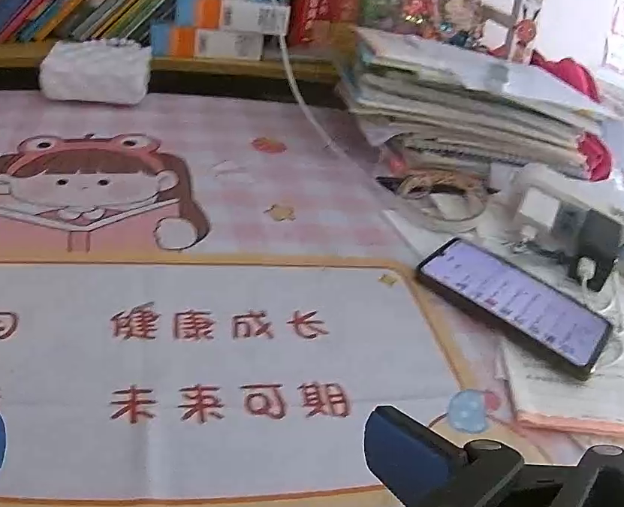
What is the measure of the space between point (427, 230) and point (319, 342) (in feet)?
0.63

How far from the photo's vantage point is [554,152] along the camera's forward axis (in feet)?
1.87

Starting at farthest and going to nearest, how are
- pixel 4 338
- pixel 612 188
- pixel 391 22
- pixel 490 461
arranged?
1. pixel 391 22
2. pixel 612 188
3. pixel 4 338
4. pixel 490 461

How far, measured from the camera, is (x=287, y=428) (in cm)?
29.4

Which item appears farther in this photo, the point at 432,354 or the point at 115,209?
the point at 115,209

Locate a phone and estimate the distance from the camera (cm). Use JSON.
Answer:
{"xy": [514, 308], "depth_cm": 40.3}

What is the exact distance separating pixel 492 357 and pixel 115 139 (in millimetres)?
406

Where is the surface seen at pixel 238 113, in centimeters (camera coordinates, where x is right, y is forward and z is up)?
(-8.3, 64.7, 16.5)

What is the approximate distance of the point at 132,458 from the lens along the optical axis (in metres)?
0.25

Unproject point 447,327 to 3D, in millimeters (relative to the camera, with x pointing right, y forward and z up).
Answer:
(99, 395, -52)

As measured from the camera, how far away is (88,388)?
0.925ft

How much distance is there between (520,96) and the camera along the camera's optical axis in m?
0.52

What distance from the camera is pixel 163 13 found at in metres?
0.68

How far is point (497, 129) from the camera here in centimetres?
56.3

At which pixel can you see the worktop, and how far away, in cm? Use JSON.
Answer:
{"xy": [203, 364], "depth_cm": 31.8}

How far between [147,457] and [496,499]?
219 mm

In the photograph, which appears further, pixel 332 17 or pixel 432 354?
pixel 332 17

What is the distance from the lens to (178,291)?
0.36 metres

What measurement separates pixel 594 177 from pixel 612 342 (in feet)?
1.25
